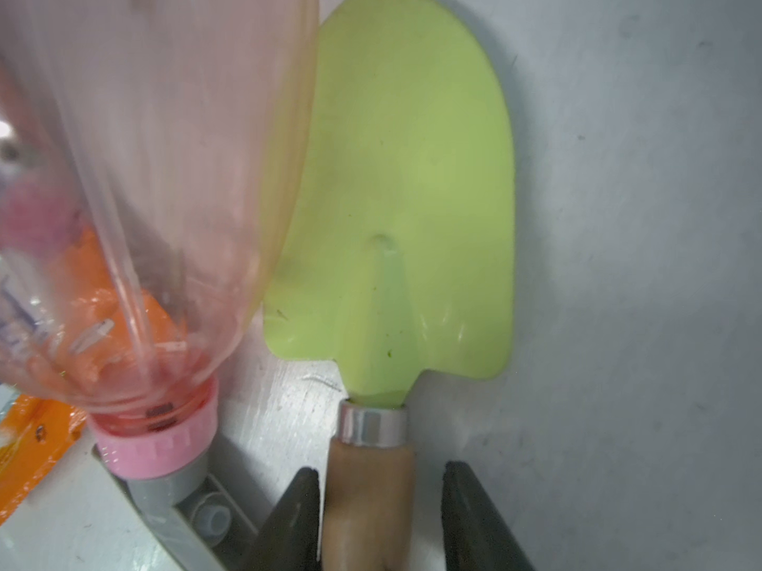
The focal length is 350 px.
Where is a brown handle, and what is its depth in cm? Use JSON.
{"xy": [369, 493], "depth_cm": 8.6}
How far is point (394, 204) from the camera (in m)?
0.092
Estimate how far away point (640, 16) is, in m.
0.079
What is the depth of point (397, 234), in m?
0.092
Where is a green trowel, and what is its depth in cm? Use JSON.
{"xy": [402, 166], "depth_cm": 9.1}
